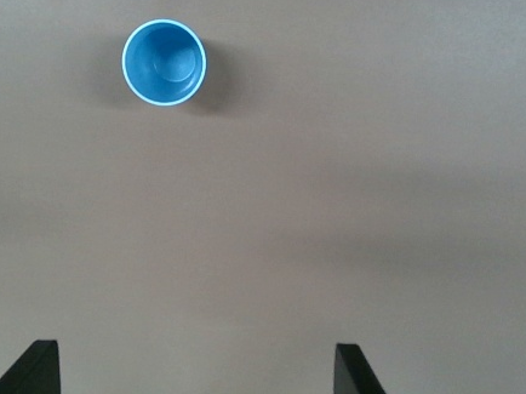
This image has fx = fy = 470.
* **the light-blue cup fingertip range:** 0.427 m
